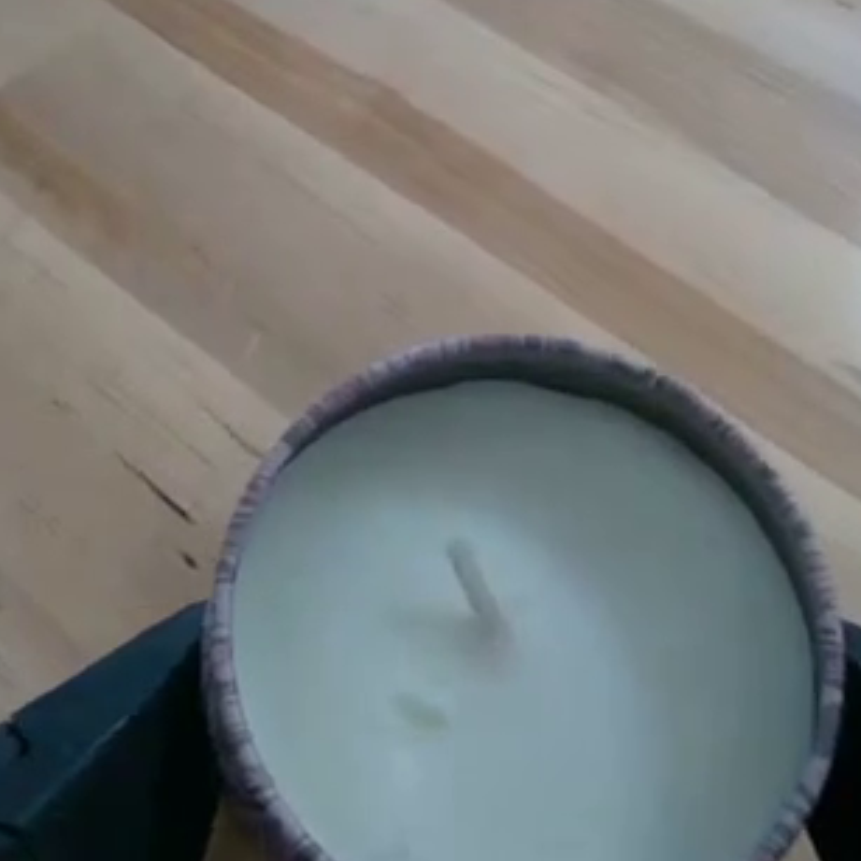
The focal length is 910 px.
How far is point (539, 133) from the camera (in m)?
0.164
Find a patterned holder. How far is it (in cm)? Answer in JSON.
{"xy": [551, 363], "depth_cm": 9.5}
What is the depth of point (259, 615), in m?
0.084
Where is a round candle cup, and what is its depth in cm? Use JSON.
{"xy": [525, 652], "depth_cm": 8.5}
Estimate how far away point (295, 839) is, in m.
0.074
